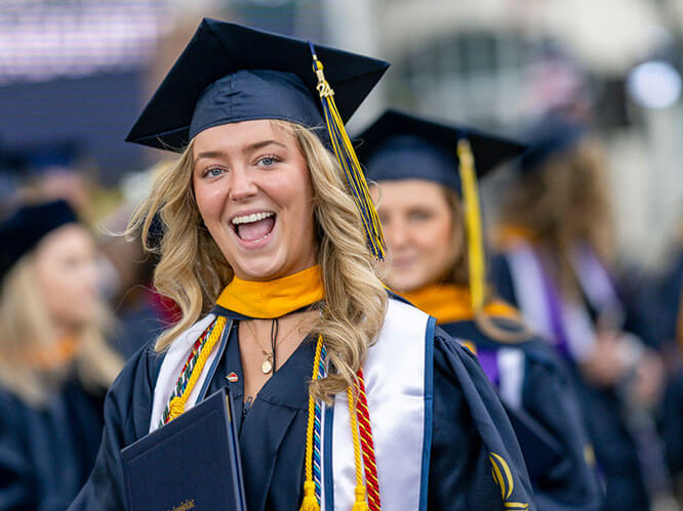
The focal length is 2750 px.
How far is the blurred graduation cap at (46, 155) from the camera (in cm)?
1506.2
